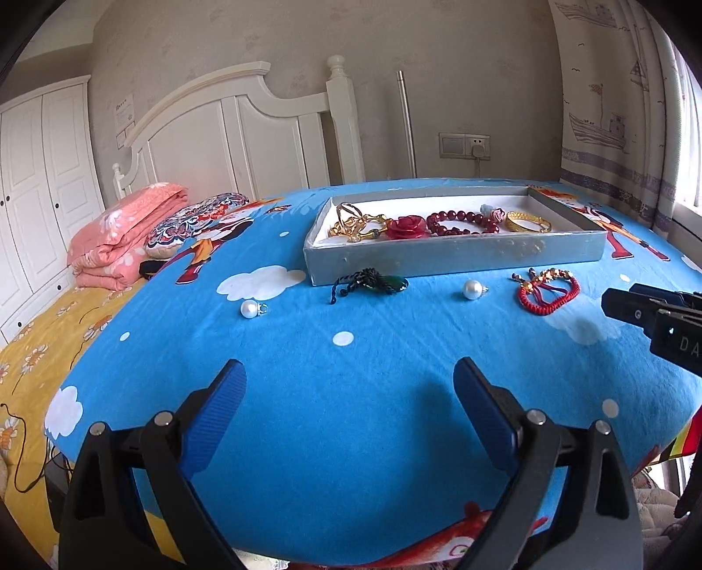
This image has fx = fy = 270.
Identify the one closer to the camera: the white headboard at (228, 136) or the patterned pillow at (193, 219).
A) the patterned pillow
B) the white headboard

A

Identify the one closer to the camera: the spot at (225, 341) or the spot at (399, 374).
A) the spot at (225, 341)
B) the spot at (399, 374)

B

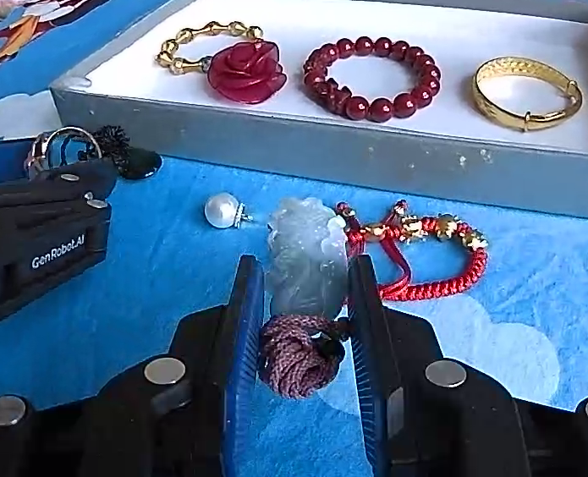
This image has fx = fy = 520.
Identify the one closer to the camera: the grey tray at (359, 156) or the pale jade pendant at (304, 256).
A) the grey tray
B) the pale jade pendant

B

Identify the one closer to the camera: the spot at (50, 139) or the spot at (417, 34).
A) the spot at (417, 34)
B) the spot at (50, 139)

B

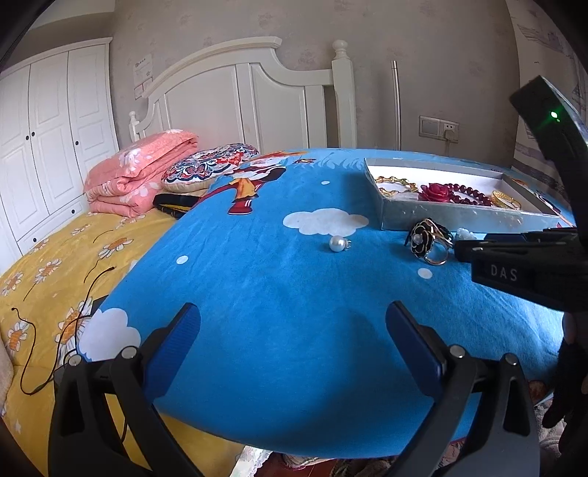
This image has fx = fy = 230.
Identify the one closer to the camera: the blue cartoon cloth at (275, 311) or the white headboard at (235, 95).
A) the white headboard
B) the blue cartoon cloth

B

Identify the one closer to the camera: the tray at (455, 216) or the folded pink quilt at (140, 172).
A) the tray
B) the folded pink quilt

A

